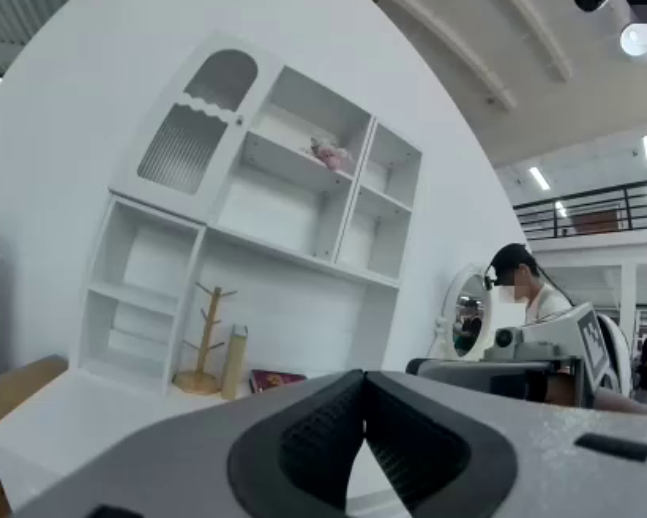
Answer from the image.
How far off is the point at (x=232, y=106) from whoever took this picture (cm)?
about 66.3 cm
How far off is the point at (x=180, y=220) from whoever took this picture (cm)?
about 61.1 cm
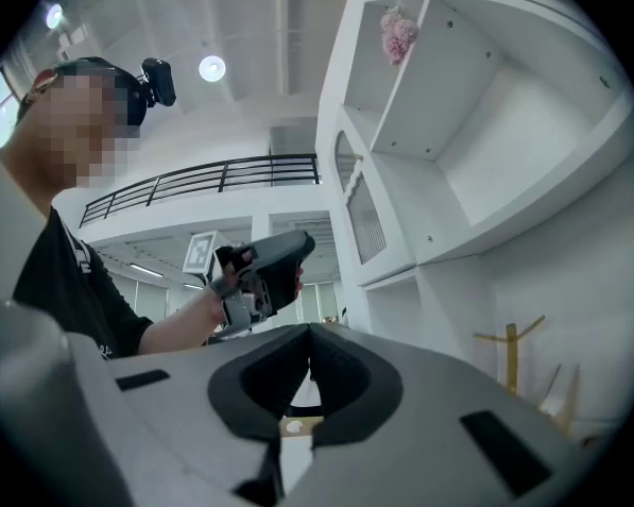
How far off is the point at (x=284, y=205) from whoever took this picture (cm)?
about 196.9 cm
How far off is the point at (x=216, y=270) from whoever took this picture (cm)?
about 19.0 cm
